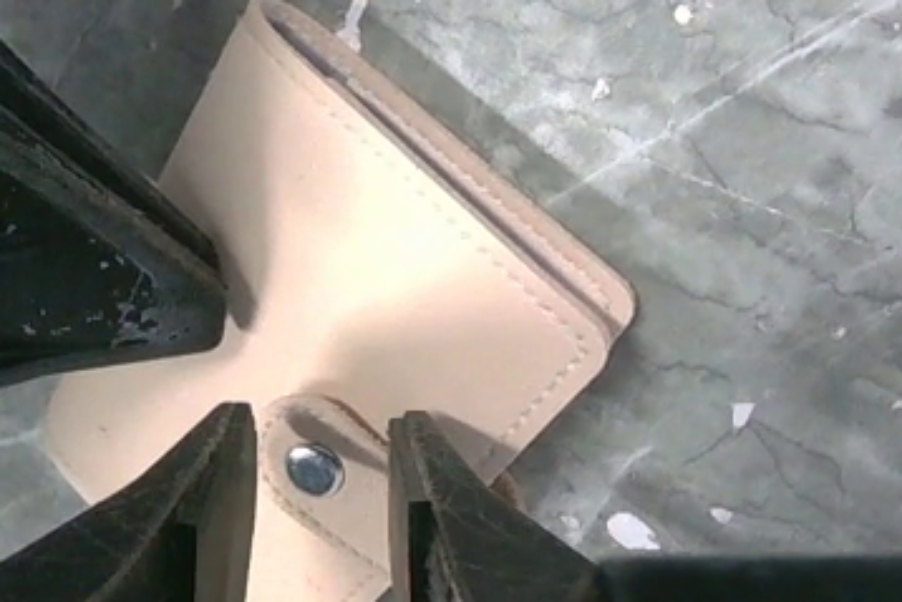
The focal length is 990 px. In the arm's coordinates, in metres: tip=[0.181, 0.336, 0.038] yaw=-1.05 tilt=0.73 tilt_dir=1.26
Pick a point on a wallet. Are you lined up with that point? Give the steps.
Wallet: pixel (399, 283)
Spot straight below the gripper: (367, 393)
Gap right in the picture ≈ 0.004 m
Gap up in the picture ≈ 0.019 m
Picture right, in the arm's axes = (cos(yaw), sin(yaw)) = (cos(-1.05), sin(-1.05)) = (0.498, -0.867)
Picture up, in the arm's axes = (-sin(yaw), cos(yaw)) = (0.867, 0.498)
Move = gap right · picture right + gap up · picture up = 0.004 · (0.498, -0.867) + 0.019 · (0.867, 0.498) = (0.018, 0.006) m
Target = tip + move = (0.181, 0.336) + (0.018, 0.006) = (0.199, 0.342) m
Length of the move = √(0.018² + 0.006²) = 0.019 m
Lined up (within 0.02 m)? 0.019 < 0.02, so yes
